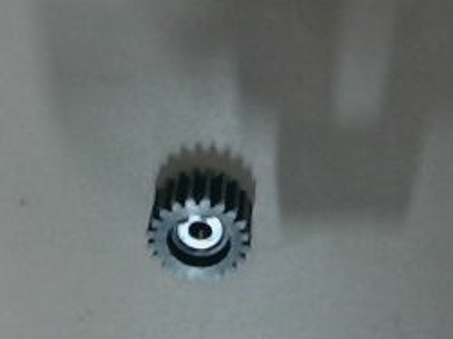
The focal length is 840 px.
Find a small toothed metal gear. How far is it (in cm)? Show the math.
Position in the image: (202, 209)
Opposite edges: (200, 169), (200, 280)
Apparent span = 280 − 169 = 111 px
Actual span ≈ 2.4 cm
Depth = focal length × actual span / apparent span = 840 × 2.4 / 111 = 18.2 cm
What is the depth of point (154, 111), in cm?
17.0
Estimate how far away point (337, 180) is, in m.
0.178
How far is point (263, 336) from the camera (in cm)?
19.8
